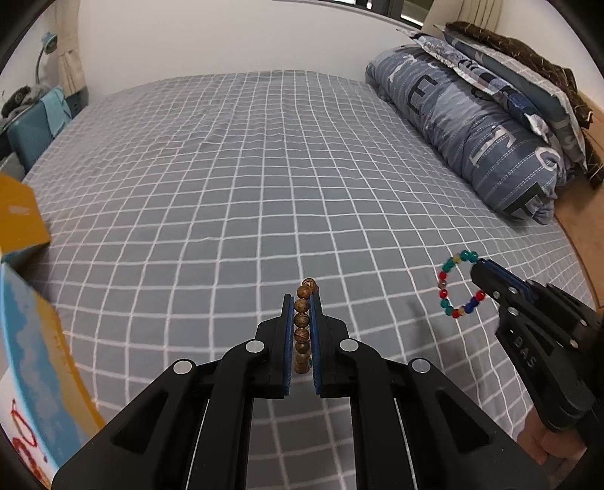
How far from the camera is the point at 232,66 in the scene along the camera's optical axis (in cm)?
74.1

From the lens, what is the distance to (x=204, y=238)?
0.29m

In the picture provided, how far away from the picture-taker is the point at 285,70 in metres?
0.79

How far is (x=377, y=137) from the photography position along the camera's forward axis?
59.1 cm

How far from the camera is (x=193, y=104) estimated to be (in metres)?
0.61

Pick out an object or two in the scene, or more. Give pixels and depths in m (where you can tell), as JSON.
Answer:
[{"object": "rolled blue duvet", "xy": [471, 131], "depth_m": 0.418}, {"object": "brown wooden bead bracelet", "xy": [302, 320]}, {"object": "grey checked bedsheet", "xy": [263, 169], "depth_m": 0.411}, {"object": "open box", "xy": [34, 339]}]

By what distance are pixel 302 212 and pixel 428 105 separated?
0.58 meters

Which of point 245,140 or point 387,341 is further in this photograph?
point 245,140

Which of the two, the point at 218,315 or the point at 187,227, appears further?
the point at 187,227

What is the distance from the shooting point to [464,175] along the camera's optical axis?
51.6 centimetres

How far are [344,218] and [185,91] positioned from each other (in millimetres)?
797

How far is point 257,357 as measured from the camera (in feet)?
0.22

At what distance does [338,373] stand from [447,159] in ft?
2.33

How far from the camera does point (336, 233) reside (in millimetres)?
322

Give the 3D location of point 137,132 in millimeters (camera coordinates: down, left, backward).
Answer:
(-338, 477, -495)

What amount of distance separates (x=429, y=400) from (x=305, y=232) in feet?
0.92

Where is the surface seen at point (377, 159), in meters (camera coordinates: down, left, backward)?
(-0.209, -0.181, -0.500)

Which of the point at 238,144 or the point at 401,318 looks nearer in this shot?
the point at 401,318
